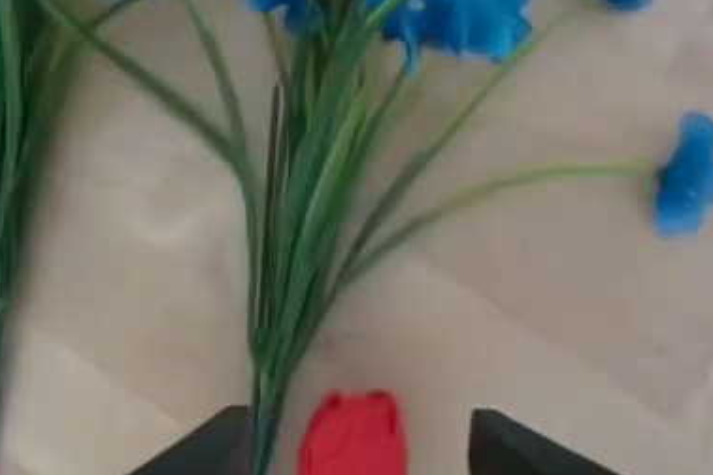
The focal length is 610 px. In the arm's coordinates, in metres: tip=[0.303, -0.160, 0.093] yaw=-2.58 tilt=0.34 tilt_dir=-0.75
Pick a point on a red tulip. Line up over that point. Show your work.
Red tulip: pixel (351, 458)
Spot straight below the gripper: (364, 369)
Offset right in the picture ≈ -0.004 m
Offset up in the picture ≈ -0.025 m
Picture right, in the arm's axes = (cos(yaw), sin(yaw)) = (cos(-2.58), sin(-2.58)) = (-0.846, -0.533)
Picture up, in the arm's axes = (-sin(yaw), cos(yaw)) = (0.533, -0.846)
Move = offset right * picture right + offset up * picture up = -0.004 * (-0.846, -0.533) + (-0.025) * (0.533, -0.846) = (-0.010, 0.023) m
Target = tip + move = (0.303, -0.160) + (-0.010, 0.023) = (0.293, -0.137) m
Length of the move = sqrt((-0.010)^2 + 0.023^2) = 0.025 m
Already lined up (within 0.02 m)? 0.025 >= 0.02, so no
